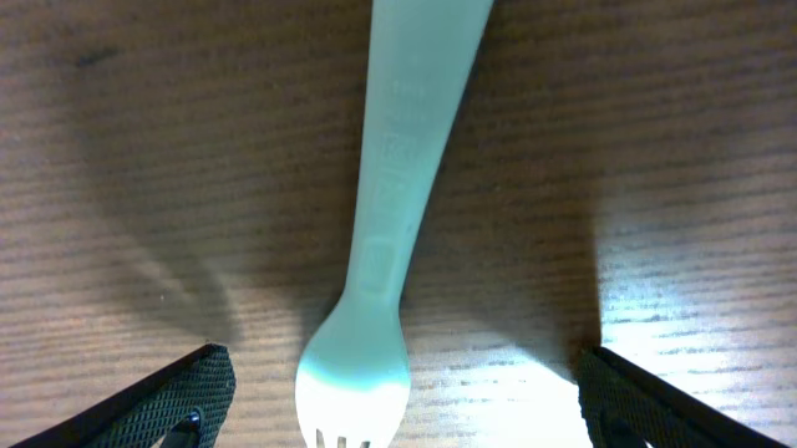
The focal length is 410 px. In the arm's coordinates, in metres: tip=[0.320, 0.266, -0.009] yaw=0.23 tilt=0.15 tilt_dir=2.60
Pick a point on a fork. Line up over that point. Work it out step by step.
Fork: at (353, 373)
Going straight down, the gripper lands at: (397, 368)
Gap right in the picture ~ -0.010 m
Gap up in the picture ~ 0.002 m
Picture right, in the arm's axes = (cos(yaw), sin(yaw)) = (cos(0.23), sin(0.23)) = (0.974, 0.228)
Picture up, in the arm's axes = (-sin(yaw), cos(yaw)) = (-0.228, 0.974)
Move = gap right * picture right + gap up * picture up = -0.010 * (0.974, 0.228) + 0.002 * (-0.228, 0.974) = (-0.010, 0.000) m
New position = tip + move = (0.320, 0.266) + (-0.010, 0.000) = (0.310, 0.266) m
Distance to move = sqrt((-0.010)**2 + 0.000**2) = 0.010 m
Lined up to begin with (within 0.02 m)? 0.010 < 0.02, so yes
